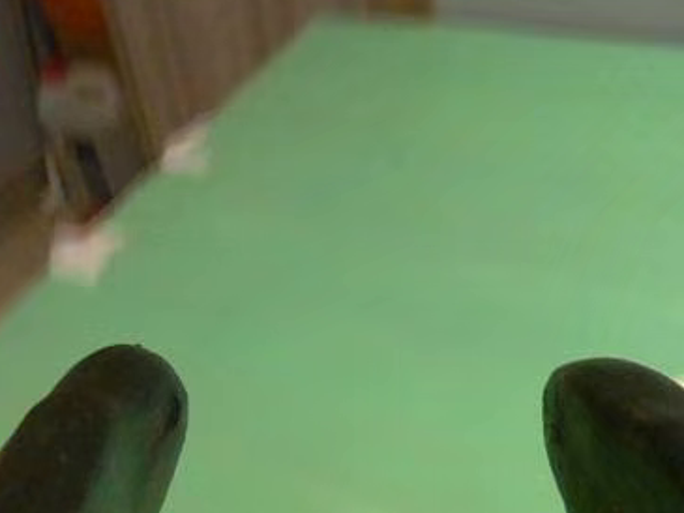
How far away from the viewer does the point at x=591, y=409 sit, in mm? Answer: approx. 91 mm
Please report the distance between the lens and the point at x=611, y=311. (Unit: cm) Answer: approx. 39.7 cm
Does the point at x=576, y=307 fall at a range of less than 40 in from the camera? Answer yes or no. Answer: yes
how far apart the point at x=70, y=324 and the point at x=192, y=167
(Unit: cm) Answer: approx. 16.4 cm
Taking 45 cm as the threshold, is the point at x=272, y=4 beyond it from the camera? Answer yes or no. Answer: yes
